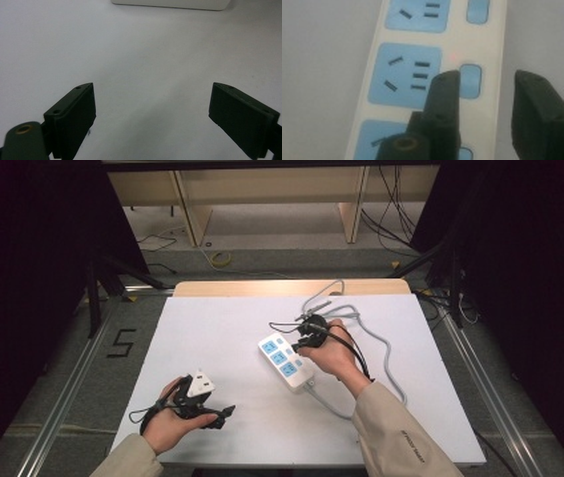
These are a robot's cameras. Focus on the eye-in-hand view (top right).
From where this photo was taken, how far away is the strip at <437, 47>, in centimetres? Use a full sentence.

Seen from the camera, the strip at <437, 47> lies at a depth of 16.2cm.

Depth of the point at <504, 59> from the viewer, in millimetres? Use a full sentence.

Looking through the camera, the point at <504, 59> is about 183mm away.

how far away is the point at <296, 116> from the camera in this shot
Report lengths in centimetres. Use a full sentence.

Relative to the camera, the point at <296, 116> sits at a depth of 19.6cm.

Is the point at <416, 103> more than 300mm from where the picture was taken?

no

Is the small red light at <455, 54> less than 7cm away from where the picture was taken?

no

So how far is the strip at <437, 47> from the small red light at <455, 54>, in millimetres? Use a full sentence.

distance from the strip at <437, 47> to the small red light at <455, 54> is roughly 11mm

